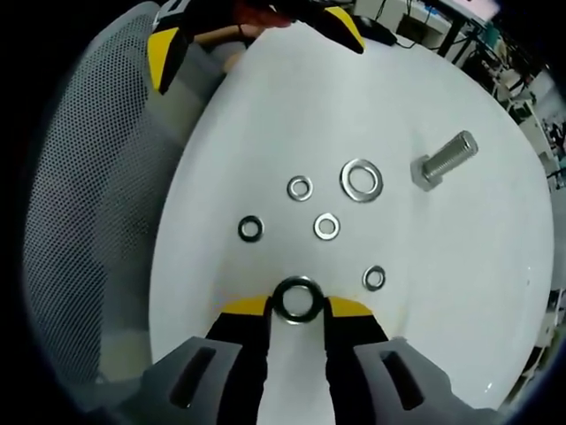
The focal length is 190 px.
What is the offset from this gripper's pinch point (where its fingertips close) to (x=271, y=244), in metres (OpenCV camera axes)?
(-0.016, -0.042, 0.007)

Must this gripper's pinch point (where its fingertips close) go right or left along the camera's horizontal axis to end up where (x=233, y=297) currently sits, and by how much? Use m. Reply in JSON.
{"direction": "left", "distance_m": 0.045}

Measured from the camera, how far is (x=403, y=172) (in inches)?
5.52

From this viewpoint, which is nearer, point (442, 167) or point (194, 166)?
point (442, 167)

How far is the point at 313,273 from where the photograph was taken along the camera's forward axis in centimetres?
12.8

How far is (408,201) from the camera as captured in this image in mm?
135

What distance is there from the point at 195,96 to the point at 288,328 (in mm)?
248

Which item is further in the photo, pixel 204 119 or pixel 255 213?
pixel 204 119

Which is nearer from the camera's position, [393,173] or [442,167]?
[442,167]

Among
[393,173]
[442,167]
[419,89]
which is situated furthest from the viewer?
[419,89]

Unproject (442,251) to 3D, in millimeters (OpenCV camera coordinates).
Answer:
(139, 31, 125)

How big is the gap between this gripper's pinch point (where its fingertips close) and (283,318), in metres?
0.014

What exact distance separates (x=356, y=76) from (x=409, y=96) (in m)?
0.070

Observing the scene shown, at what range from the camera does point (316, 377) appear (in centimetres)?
11.0

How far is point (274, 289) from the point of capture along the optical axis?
0.126m

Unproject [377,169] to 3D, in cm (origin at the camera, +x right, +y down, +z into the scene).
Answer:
(7.4, -3.9, 14.1)

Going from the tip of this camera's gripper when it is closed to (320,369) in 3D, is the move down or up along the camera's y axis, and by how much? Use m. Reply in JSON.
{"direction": "down", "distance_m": 0.060}

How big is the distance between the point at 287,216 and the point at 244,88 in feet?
0.493

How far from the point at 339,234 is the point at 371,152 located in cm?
7.7

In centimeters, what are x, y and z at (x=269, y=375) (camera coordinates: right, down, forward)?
(-1.6, 12.9, 11.2)

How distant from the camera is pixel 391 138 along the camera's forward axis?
0.147 m

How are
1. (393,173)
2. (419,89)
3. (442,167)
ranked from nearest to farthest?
(442,167) → (393,173) → (419,89)

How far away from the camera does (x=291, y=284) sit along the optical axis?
12.4 centimetres

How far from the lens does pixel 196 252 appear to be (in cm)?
13.4

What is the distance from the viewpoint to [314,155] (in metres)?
0.145

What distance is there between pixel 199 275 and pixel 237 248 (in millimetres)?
40

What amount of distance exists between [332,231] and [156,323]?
0.179 meters
